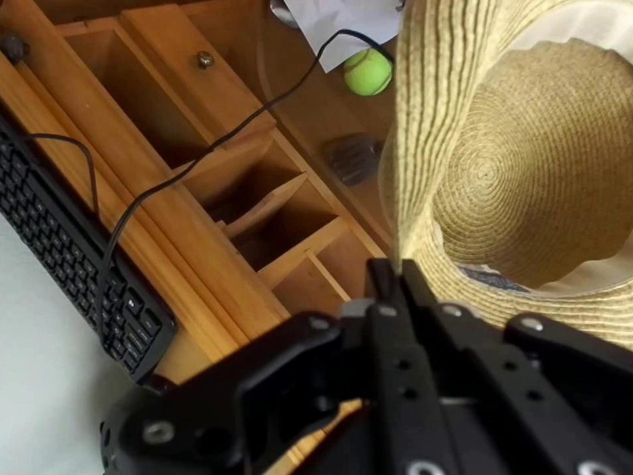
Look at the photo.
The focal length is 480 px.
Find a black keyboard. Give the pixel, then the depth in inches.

(34,204), 17 inches

